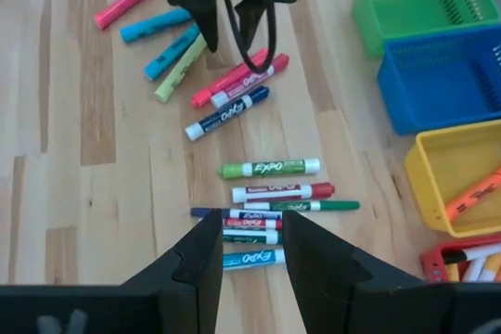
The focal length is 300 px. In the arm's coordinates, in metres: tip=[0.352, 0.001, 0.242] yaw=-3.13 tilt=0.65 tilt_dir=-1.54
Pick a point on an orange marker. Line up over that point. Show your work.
Orange marker: at (481, 190)
Going straight down, the gripper lands at: (236, 246)
Gap right in the image ≈ 0.282 m
Gap up in the image ≈ 0.062 m
Image right, in the arm's axes = (cos(yaw), sin(yaw)) = (cos(-3.13), sin(-3.13)) = (-1.000, -0.012)
Image up, in the arm's axes = (-sin(yaw), cos(yaw)) = (0.012, -1.000)
Move = gap right × image right + gap up × image up = 0.282 × (-1.000, -0.012) + 0.062 × (0.012, -1.000) = (-0.281, -0.065) m
Goal = tip + move = (0.352, 0.001) + (-0.281, -0.065) = (0.071, -0.064) m
Length of the move = √((-0.281)² + (-0.065)²) = 0.288 m
Lined up to begin with (within 0.02 m)? 0.288 ≥ 0.02, so no
